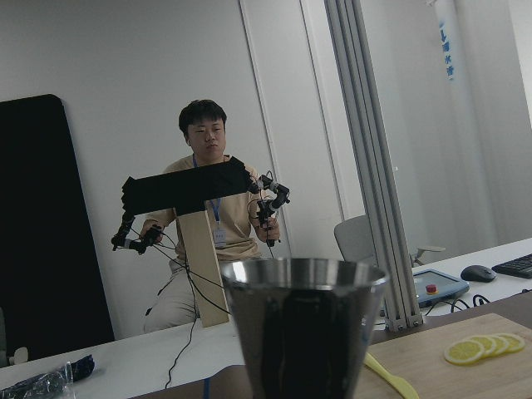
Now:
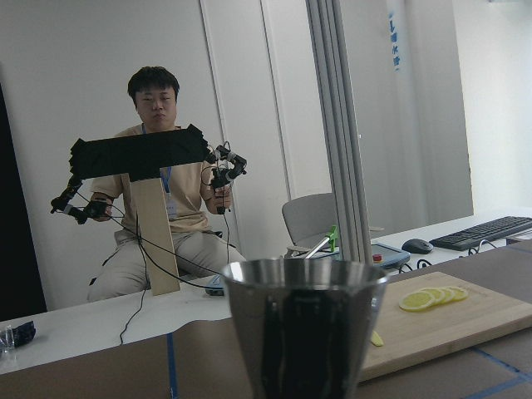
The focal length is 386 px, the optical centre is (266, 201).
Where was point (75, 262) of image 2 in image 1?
[137, 287]
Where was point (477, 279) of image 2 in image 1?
out of view
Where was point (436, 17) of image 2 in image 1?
[491, 20]
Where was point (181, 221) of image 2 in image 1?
[230, 249]
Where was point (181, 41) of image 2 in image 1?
[228, 71]
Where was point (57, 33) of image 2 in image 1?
[116, 75]
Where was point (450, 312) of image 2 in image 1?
[502, 368]
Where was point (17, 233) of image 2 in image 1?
[84, 261]
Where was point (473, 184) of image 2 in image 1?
out of view
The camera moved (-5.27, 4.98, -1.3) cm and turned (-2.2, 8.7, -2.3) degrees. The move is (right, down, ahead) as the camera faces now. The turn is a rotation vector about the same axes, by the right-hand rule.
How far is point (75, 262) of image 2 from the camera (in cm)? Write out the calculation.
Same point in image 1: (137, 287)
Lens distortion: small
With the camera's turn undone = (137, 287) rotated by (2.2, -8.7, 2.3) degrees = (66, 270)
Disparity in x = 66 - 75 = -9 px, too small to triangulate
Estimated depth ≈ 238.1 cm
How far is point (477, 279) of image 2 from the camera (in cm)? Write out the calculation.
Same point in image 1: out of view, so can't triangulate
Estimated depth ≈ 75.5 cm
